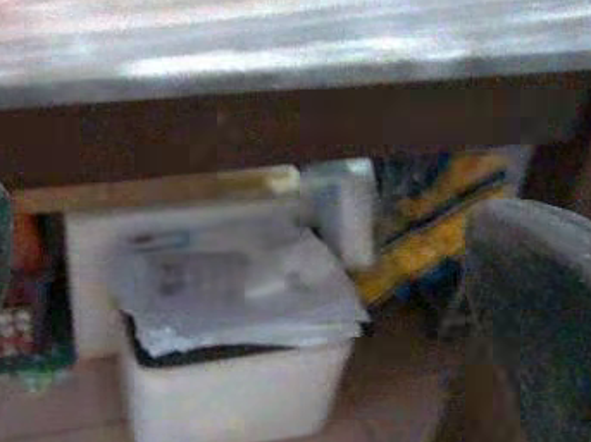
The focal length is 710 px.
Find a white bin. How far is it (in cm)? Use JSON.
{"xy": [264, 396], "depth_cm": 95.1}
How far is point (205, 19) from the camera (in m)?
0.494
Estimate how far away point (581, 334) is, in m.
0.075
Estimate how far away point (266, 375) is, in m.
0.920
